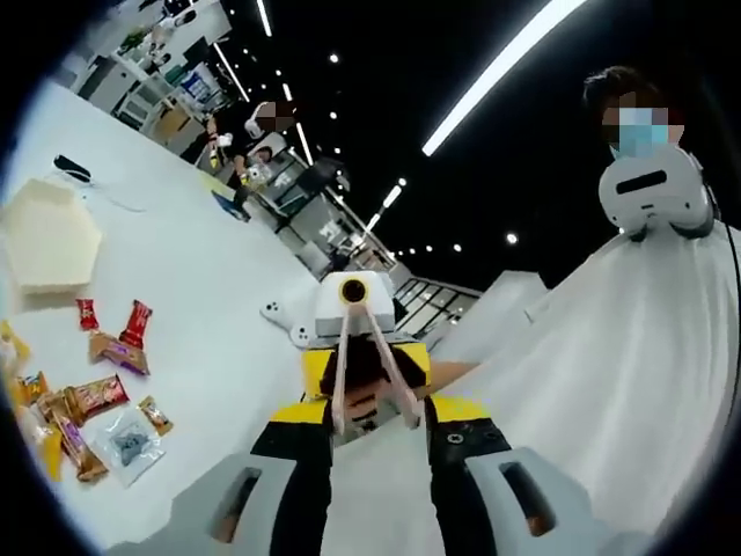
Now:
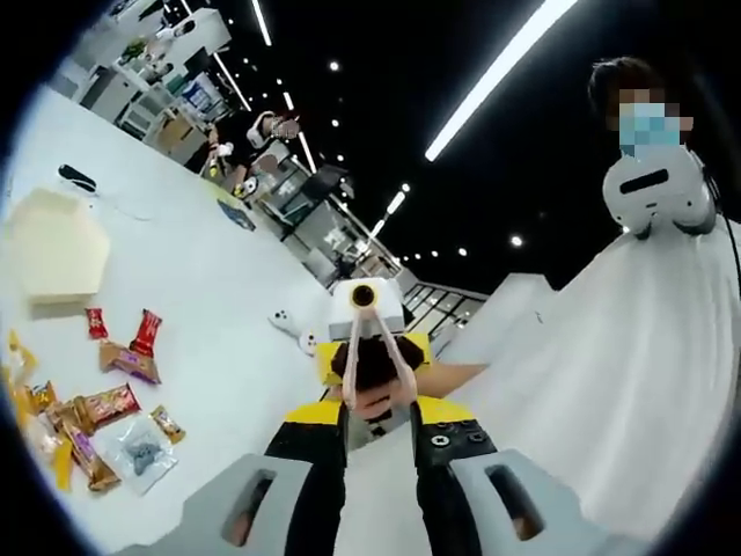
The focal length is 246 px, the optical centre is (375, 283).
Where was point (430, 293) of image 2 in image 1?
[423, 288]
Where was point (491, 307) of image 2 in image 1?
[484, 305]
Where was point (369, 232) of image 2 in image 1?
[365, 225]
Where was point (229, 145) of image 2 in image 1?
[229, 136]
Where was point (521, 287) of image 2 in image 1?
[514, 286]
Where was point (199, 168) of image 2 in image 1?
[195, 159]
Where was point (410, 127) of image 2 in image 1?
[408, 122]
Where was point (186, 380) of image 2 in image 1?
[176, 372]
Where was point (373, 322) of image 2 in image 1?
[363, 319]
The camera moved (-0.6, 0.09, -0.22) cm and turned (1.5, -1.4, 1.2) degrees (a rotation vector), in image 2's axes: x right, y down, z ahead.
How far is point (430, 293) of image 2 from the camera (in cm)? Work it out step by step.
Match in image 1: (423, 288)
Lens distortion: small
Without the rotation = (423, 288) rotated by (-1.5, 1.4, -1.2) degrees = (429, 293)
Disparity in x = 429 − 430 = -1 px, too small to triangulate
Depth by eye ≈ 567.3 cm
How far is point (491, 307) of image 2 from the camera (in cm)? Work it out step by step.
Match in image 1: (484, 305)
Lens distortion: too large to triangulate
Depth by eye ≈ 282.8 cm
